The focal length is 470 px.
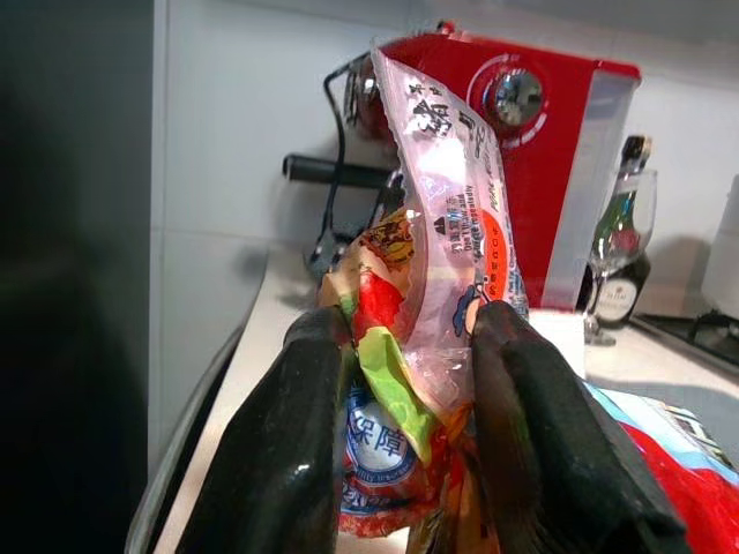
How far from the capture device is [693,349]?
1.765 ft

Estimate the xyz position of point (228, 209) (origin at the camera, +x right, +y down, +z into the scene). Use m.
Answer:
(-0.191, -0.090, 0.606)

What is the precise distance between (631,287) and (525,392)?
0.594 meters

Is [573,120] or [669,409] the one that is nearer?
[669,409]

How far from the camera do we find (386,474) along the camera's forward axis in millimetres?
85

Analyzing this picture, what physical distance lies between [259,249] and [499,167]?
53.8cm

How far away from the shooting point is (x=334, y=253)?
18.42 inches

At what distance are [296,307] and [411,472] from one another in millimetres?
431

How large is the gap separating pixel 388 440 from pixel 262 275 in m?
0.566

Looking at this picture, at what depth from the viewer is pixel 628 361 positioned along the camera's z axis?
1.626 ft

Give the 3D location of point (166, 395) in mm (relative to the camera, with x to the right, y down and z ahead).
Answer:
(-296, 166, 663)

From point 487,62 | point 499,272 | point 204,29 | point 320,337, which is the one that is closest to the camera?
point 320,337

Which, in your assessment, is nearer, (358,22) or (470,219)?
(470,219)

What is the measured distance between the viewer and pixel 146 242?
575mm

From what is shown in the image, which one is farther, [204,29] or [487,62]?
[204,29]

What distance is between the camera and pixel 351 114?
0.468 meters

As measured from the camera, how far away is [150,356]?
0.623 meters

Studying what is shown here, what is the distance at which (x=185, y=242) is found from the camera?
0.609 m

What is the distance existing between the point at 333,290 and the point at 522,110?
362mm

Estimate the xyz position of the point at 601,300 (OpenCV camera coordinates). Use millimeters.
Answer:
(284, 28, 585)

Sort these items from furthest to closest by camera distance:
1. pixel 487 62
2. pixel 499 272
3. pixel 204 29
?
pixel 204 29 → pixel 487 62 → pixel 499 272

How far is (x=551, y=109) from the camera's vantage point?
41.4 centimetres
